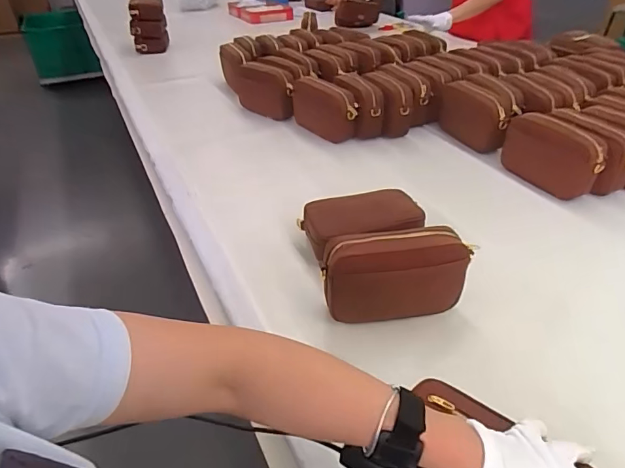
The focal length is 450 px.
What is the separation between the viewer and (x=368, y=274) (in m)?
0.57

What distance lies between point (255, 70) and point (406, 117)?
1.368ft

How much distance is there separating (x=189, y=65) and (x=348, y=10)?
76.3cm

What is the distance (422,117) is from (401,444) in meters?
0.91

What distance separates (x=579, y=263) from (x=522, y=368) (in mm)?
262

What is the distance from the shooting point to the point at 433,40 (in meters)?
1.34

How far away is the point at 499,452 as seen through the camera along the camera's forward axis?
1.206 ft

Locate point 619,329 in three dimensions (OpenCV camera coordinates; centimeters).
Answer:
(44.3, 13.8, 64.3)

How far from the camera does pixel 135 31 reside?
1.62m

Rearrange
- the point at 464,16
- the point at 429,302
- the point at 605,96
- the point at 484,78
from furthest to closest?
the point at 464,16 → the point at 484,78 → the point at 605,96 → the point at 429,302

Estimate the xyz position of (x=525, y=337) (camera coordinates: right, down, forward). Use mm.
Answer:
(307, 149, 640)

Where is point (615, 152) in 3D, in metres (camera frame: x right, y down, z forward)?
(0.543, -0.146, 0.798)

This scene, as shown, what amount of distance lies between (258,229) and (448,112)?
1.862 feet

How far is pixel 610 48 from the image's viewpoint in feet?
4.10

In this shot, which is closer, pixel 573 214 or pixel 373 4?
pixel 573 214

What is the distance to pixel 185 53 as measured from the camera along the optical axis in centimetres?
165.8

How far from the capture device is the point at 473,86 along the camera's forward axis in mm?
1045

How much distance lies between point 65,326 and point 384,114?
3.116 feet

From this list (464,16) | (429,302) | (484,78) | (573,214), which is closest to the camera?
(429,302)

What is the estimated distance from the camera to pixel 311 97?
109.6cm

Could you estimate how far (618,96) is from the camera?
37.75 inches

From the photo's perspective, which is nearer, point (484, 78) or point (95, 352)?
point (95, 352)

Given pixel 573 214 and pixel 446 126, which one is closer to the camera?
pixel 573 214
